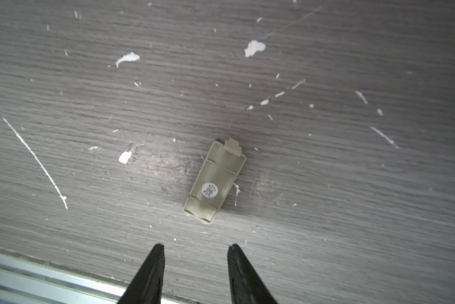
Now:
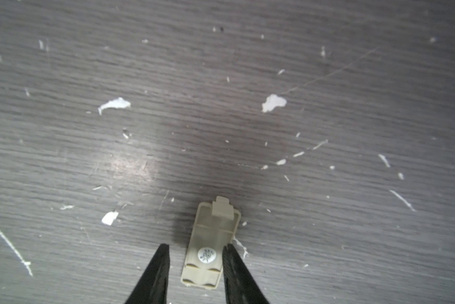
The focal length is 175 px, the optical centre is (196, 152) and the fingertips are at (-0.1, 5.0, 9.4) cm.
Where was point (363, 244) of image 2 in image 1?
[349, 183]
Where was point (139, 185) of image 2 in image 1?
[147, 127]
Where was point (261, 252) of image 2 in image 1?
[252, 190]
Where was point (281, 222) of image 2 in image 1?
[268, 160]
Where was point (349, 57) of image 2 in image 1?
[319, 0]
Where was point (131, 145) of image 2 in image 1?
[141, 92]
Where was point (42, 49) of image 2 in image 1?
[77, 17]
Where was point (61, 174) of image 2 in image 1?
[89, 119]
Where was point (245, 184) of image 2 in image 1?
[234, 124]
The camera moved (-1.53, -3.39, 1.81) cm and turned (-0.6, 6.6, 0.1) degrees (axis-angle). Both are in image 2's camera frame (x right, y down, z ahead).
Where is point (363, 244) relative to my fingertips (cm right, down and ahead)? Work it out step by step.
In image 1: (349, 183)
Lens distortion: small
With the camera's turn undone = (349, 183) rotated by (0.6, -6.6, -0.1) degrees = (316, 178)
Disparity in y = 178 − 244 = -66 px
Pixels from centre = 178 − 152 = 26 px
Depth = (focal length × move down − pixels from centre × move ahead) ÷ disparity = (175 × (-3.39) − 26 × 1.81) ÷ (-66) = (-593.25 − 47.06) ÷ (-66) = -640.31 ÷ (-66) = 9.7 cm
Right of the camera ≈ 9.3 cm
Down from the camera ≈ 4.8 cm
From the fingertips = (right, down, depth) − fingertips = (9.3, 4.8, 9.7) − (-0.1, 5.0, 9.4) = (9.4, -0.2, 0.3) cm
Between the fingers? no
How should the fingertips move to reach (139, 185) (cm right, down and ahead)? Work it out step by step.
In image 1: (147, 127)
Lens distortion: small
With the camera's turn undone = (147, 127) rotated by (0.6, -6.6, -0.1) degrees = (124, 124)
Disparity in y = 124 − 185 = -61 px
Pixels from centre = 124 − 152 = -28 px
Depth = (focal length × move down − pixels from centre × move ahead) ÷ disparity = (175 × (-3.39) − (-28) × 1.81) ÷ (-61) = (-593.25 − (-50.68)) ÷ (-61) = -542.57 ÷ (-61) = 8.9 cm
Right of the camera = (x − centre x) × depth ÷ focal length = (139 − 196) × 8.9 ÷ 175 = -2.9 cm
Down from the camera = (y − centre y) × depth ÷ focal length = (185 − 152) × 8.9 ÷ 175 = 1.7 cm
From the fingertips = (right, down, depth) − fingertips = (-2.9, 1.7, 8.9) − (-0.1, 5.0, 9.4) = (-2.8, -3.3, -0.5) cm
Between the fingers? no
